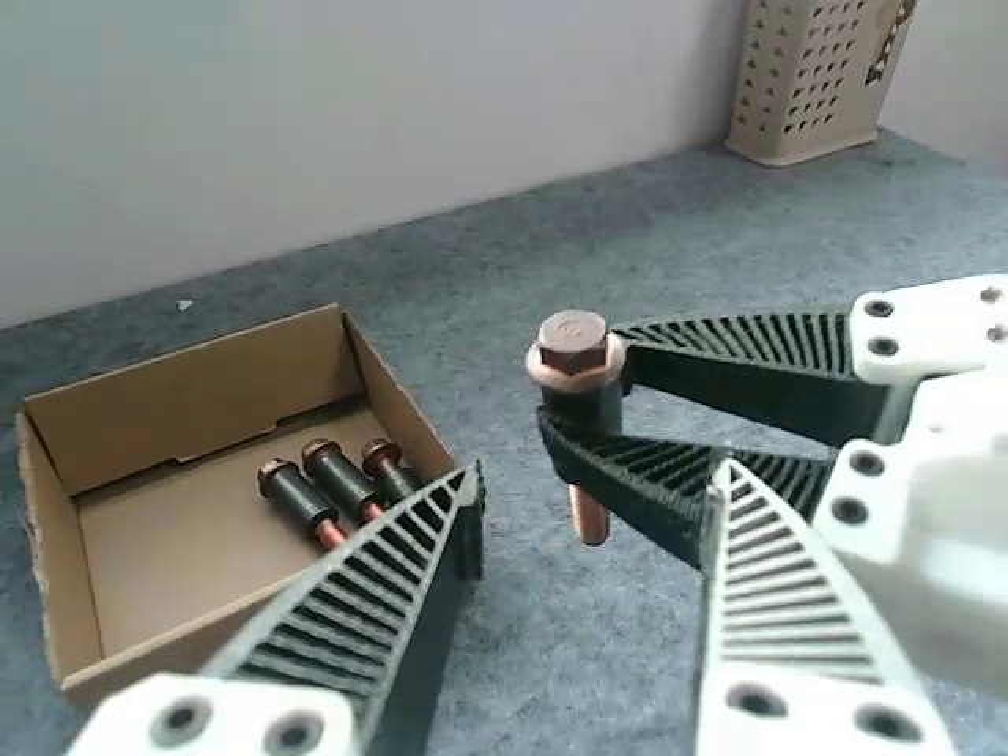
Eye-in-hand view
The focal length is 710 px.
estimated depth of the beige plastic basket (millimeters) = 594
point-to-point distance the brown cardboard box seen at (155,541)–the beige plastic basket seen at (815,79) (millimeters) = 592
